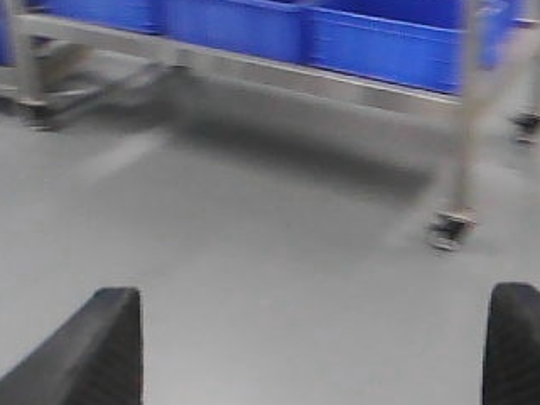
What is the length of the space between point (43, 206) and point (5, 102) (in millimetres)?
800

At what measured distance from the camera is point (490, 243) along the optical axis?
2.091 metres

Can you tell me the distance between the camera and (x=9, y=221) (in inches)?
87.92

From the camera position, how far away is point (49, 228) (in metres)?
2.196

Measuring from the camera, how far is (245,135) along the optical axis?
267.4 centimetres

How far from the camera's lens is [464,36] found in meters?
1.788

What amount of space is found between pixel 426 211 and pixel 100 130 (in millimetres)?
1112

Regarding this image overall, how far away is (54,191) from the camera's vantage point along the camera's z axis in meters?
2.368

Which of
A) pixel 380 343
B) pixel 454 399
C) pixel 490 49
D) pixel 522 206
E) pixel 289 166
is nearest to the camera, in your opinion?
pixel 454 399

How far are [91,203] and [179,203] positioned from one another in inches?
9.32

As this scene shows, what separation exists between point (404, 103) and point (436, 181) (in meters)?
0.517

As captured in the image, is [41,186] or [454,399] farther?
[41,186]

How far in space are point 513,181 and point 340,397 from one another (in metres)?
1.044

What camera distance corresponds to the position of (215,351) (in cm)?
175.2

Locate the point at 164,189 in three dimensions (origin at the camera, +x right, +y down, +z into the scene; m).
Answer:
(-0.294, -0.036, 2.368)

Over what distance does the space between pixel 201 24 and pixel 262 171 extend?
485 mm

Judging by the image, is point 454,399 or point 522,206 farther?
point 522,206

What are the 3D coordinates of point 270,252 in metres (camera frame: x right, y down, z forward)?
(0.004, 0.122, 2.073)

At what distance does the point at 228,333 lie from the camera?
1800 mm

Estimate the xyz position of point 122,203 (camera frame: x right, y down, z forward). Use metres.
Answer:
(-0.399, 0.001, 2.305)

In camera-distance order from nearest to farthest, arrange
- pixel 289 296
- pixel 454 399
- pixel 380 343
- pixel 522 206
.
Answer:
pixel 454 399, pixel 380 343, pixel 289 296, pixel 522 206

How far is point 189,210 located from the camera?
89.44 inches
